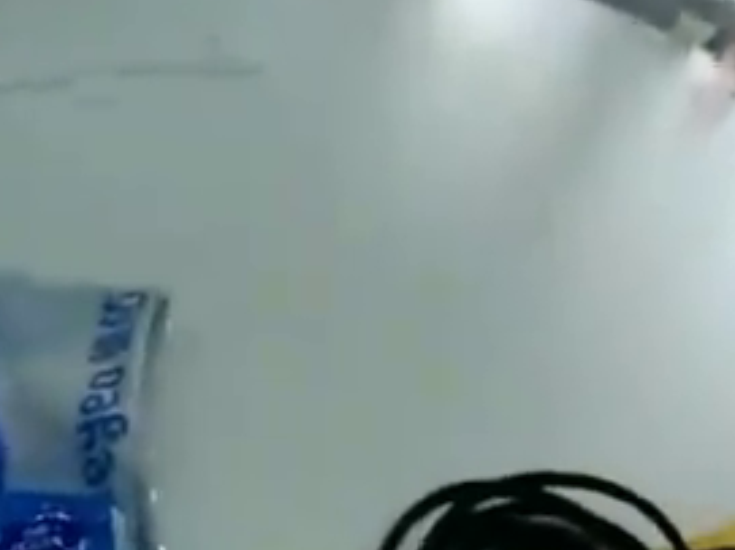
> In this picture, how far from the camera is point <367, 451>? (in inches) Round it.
7 inches
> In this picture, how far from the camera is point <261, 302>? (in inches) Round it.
8 inches
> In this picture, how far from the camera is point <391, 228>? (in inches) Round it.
10 inches
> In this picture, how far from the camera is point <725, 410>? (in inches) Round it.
9 inches
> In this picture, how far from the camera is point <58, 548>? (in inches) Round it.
4 inches
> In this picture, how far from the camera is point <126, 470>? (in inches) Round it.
5 inches
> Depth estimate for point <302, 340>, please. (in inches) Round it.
8 inches
